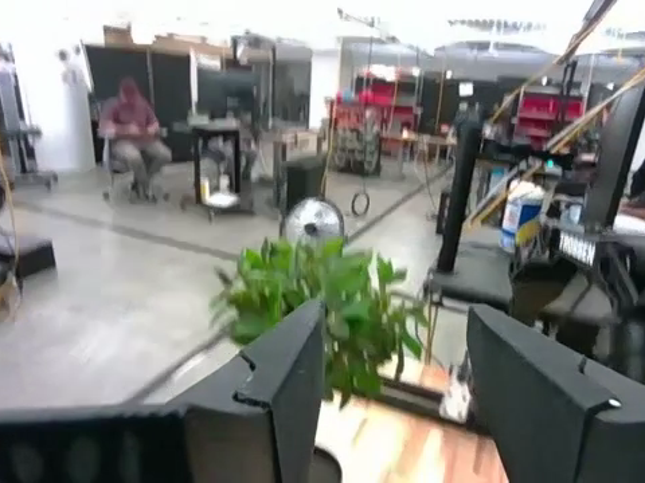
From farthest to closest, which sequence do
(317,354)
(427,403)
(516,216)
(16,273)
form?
1. (16,273)
2. (516,216)
3. (427,403)
4. (317,354)

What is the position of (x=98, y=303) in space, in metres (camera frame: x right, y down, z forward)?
(-1.443, 0.407, 2.948)

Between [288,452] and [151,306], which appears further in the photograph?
[151,306]

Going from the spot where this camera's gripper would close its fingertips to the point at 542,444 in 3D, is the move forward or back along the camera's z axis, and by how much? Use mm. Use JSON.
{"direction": "back", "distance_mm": 39}

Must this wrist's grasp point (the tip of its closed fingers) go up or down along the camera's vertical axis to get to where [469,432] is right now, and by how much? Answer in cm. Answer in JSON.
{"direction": "down", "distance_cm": 34.6}

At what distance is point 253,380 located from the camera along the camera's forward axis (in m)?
0.067

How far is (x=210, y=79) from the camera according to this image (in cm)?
426.9

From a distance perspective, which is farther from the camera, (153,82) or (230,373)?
(153,82)

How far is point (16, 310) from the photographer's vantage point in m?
2.836

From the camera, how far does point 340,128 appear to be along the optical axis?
5.175 metres

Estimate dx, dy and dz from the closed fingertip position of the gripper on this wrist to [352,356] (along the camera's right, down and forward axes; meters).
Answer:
(0.013, 0.104, 0.359)

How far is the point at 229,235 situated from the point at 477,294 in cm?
338.8

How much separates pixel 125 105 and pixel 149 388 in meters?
3.503

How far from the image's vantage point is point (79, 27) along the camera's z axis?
5012mm

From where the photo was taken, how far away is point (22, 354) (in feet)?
7.960

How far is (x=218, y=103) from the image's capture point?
4.351m

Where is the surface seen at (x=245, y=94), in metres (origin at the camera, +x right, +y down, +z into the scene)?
(-0.747, -1.443, 4.360)

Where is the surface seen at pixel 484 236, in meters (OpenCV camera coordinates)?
(0.529, -0.015, 1.379)

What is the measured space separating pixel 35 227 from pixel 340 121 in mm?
3255

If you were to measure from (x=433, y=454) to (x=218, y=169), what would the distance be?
4.250m

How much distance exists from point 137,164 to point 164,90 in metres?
0.854

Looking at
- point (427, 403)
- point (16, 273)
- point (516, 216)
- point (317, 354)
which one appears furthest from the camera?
point (16, 273)

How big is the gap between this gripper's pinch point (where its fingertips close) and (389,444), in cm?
75.9

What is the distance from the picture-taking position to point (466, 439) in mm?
788

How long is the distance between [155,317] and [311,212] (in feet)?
4.485

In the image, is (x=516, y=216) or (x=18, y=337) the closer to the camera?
(x=516, y=216)

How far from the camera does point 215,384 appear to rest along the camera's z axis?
0.218 ft
